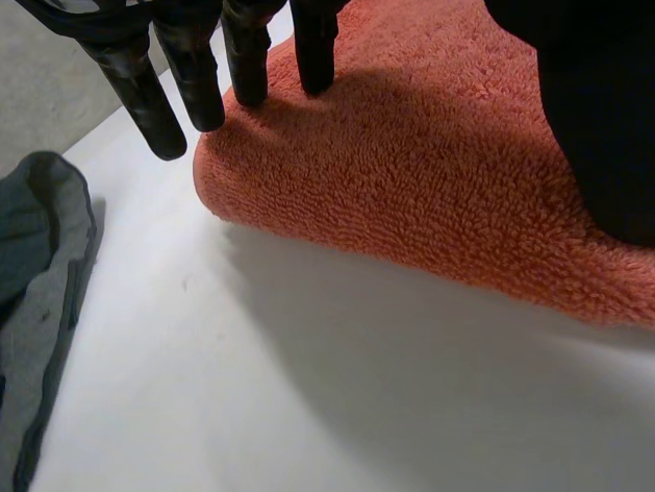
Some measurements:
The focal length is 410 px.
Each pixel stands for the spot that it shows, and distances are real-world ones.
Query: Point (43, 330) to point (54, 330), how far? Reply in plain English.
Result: Just about 0.010m.
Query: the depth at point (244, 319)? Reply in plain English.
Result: That's 0.176m.
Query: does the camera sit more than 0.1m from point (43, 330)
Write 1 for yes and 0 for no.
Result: 1
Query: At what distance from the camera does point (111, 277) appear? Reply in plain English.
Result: About 0.245m from the camera.
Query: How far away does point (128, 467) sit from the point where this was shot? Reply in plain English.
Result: About 0.153m.
